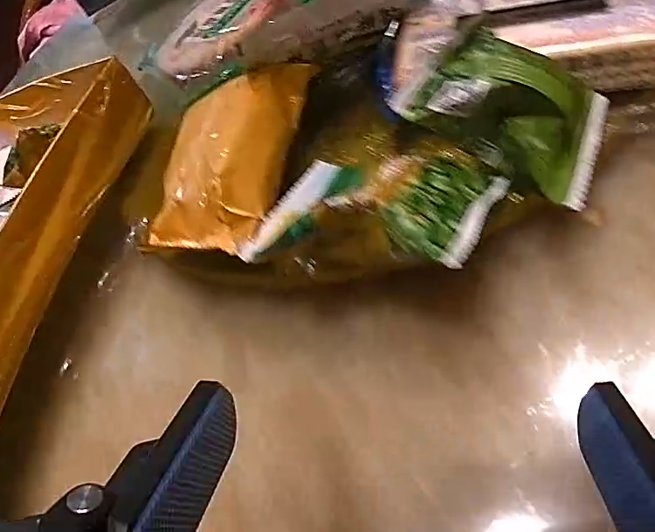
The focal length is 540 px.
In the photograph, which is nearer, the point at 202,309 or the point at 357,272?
the point at 357,272

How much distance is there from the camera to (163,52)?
0.810 feet

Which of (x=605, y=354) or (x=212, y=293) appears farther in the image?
(x=212, y=293)

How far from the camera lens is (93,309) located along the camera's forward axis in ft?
0.869

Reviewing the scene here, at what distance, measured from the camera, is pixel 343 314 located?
0.194 meters

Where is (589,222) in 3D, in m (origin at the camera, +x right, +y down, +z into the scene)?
(0.089, -0.015, 0.168)

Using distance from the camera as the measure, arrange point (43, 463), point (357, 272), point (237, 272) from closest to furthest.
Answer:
point (357, 272) → point (237, 272) → point (43, 463)

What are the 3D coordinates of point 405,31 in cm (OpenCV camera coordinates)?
(2.8, -9.1, 19.3)

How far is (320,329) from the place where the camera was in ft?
0.645

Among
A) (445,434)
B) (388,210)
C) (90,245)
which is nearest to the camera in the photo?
(388,210)

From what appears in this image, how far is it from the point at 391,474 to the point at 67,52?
58.3 cm

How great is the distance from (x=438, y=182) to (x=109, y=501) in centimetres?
11.4

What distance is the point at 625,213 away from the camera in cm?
16.4

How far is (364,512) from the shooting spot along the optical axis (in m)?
0.153

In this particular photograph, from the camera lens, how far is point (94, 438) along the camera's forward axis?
8.58 inches

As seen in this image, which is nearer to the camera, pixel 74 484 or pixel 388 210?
pixel 388 210

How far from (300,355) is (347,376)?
0.070 ft

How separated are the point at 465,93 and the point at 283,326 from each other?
0.110 m

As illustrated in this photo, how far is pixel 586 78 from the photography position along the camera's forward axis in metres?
0.156

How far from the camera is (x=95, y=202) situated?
248 millimetres

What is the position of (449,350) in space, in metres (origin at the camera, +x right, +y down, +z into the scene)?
(0.039, 0.028, 0.169)

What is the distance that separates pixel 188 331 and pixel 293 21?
133 mm

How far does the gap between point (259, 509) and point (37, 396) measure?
15.6 centimetres
